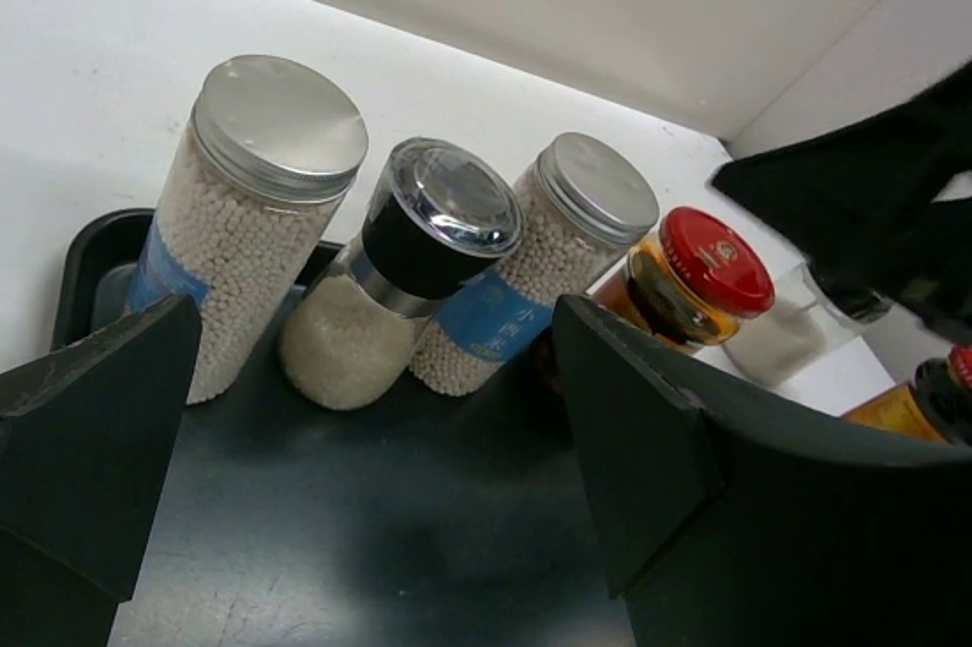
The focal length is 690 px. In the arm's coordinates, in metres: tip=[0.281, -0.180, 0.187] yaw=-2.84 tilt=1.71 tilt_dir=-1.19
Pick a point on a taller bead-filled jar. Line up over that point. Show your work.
Taller bead-filled jar: pixel (258, 198)
Where the gripper would land: (161, 590)
Error right in the image: about -0.023 m (as if seen from straight overhead; perspective puts the point's pixel right of the landing spot)
Error up in the image: about 0.068 m
Image right, in the arm's axes = (cos(yaw), sin(yaw)) = (cos(-2.84), sin(-2.84)) = (-0.955, -0.297)
Image up, in the arm's axes = (-sin(yaw), cos(yaw)) = (0.297, -0.955)
Move = error right * image right + error up * image up = -0.023 * (-0.955, -0.297) + 0.068 * (0.297, -0.955) = (0.042, -0.058) m
Target = tip + move = (0.281, -0.180) + (0.042, -0.058) = (0.323, -0.238) m
Length of the move = sqrt(0.042^2 + (-0.058)^2) = 0.072 m
Lined up before the move (within 0.02 m)? 0.072 >= 0.02, so no
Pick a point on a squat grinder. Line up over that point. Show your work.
Squat grinder: pixel (415, 251)
Where the gripper would land: (161, 590)
Error right in the image: about 0.042 m
Error up in the image: about 0.091 m
Image right, in the arm's axes = (cos(yaw), sin(yaw)) = (cos(-2.84), sin(-2.84)) = (-0.955, -0.297)
Image up, in the arm's axes = (-sin(yaw), cos(yaw)) = (0.297, -0.955)
Move = error right * image right + error up * image up = 0.042 * (-0.955, -0.297) + 0.091 * (0.297, -0.955) = (-0.013, -0.099) m
Target = tip + move = (0.281, -0.180) + (-0.013, -0.099) = (0.268, -0.279) m
Length of the move = sqrt((-0.013)^2 + (-0.099)^2) = 0.100 m
Lined up before the move (within 0.02 m)? 0.100 >= 0.02, so no
